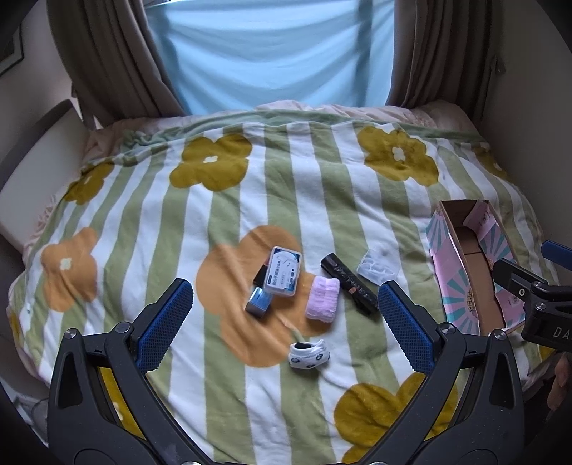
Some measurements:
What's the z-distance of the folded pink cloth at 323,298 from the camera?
Somewhere near 362 mm.
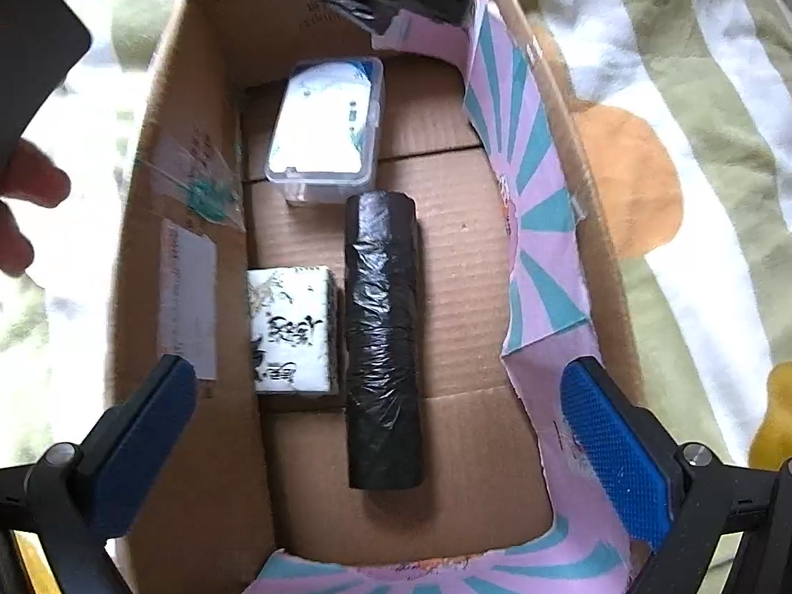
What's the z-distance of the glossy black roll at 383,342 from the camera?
Somewhere near 197 mm.
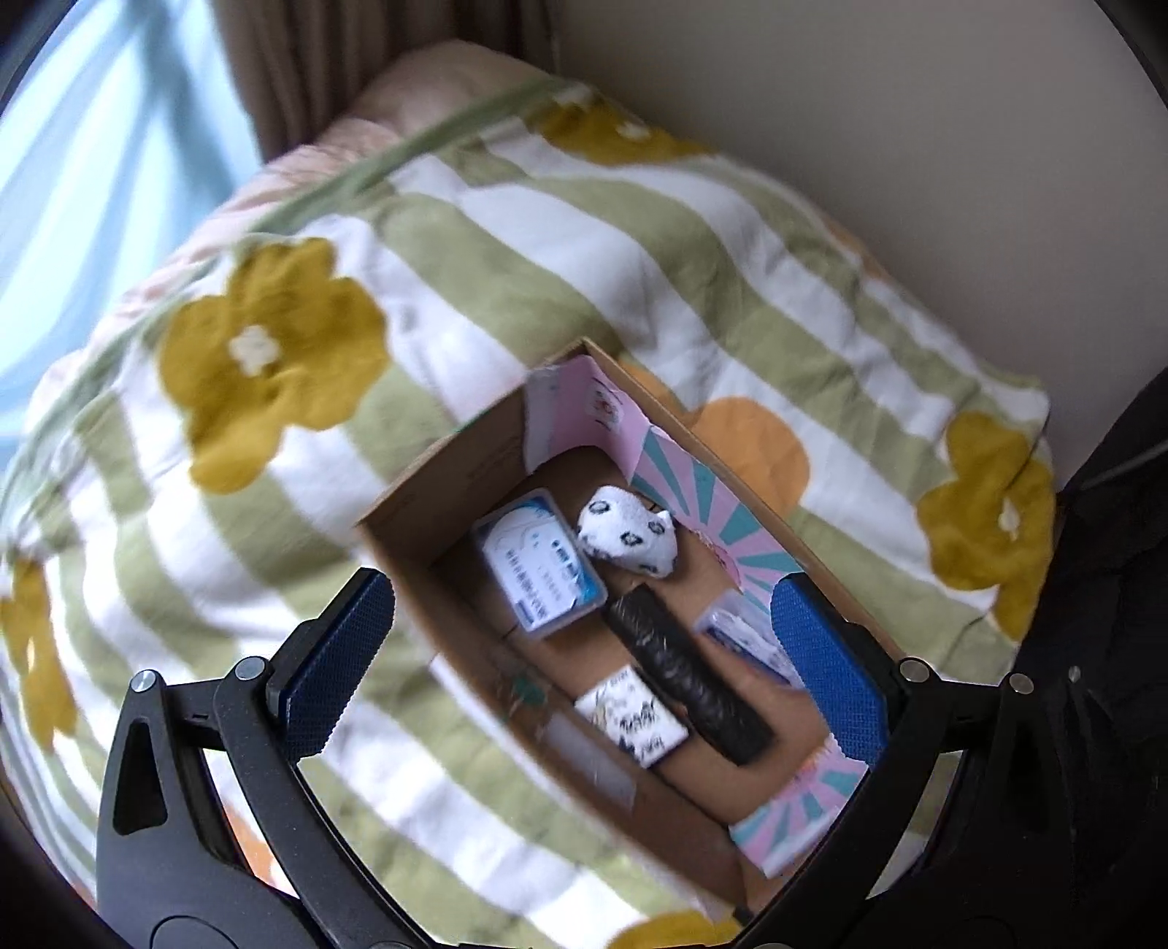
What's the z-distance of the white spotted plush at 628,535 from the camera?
Somewhere near 276 mm.
